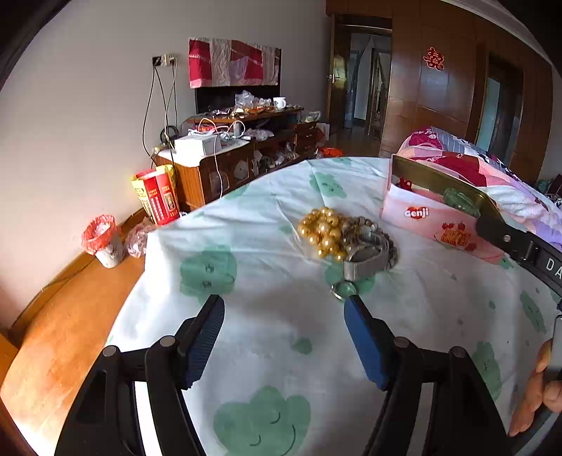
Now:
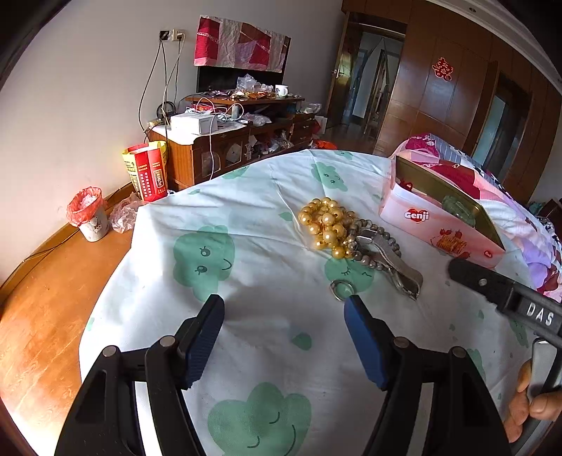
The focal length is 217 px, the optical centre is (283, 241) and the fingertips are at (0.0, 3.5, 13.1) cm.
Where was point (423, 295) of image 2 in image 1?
[427, 291]
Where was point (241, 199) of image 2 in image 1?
[242, 217]
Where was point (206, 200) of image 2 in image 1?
[209, 221]
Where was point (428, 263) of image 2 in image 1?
[432, 259]
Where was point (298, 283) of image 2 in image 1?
[298, 292]
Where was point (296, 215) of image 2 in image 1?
[296, 228]
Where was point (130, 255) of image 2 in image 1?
[143, 277]
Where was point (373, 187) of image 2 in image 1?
[373, 190]
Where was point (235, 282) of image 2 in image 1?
[238, 295]
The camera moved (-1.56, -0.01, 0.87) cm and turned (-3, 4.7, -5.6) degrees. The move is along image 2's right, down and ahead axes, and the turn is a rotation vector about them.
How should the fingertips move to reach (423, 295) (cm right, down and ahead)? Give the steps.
In image 1: (427, 291)
Lens distortion: large, but it mostly cancels out here
Without the rotation = (427, 291) rotated by (3, -4.7, 5.6) degrees = (397, 289)
Disparity in x = 397 - 423 = -26 px
Pixels from centre = 397 - 283 = 114 px
Depth = (focal length * move right - pixels from centre * move ahead) / disparity = (217 * (-1.56) - 114 * 0.87) / (-26) = (-338.52 - 99.18) / (-26) = -437.7 / (-26) = 16.8 cm
Right of the camera ≈ 13.1 cm
Down from the camera ≈ 5.1 cm
From the fingertips = (right, down, depth) - fingertips = (13.1, 5.1, 16.8) - (0.0, 3.5, 13.1) = (13.1, 1.6, 3.7) cm
Would closing now pinch that exact spot? no
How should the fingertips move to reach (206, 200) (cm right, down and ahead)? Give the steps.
In image 1: (209, 221)
Lens distortion: too large to triangulate
Estimated depth ≈ 19.5 cm
Right of the camera ≈ -7.4 cm
Down from the camera ≈ -4.0 cm
From the fingertips = (right, down, depth) - fingertips = (-7.4, -4.0, 19.5) - (0.0, 3.5, 13.1) = (-7.4, -7.5, 6.4) cm
Would closing now pinch that exact spot? no
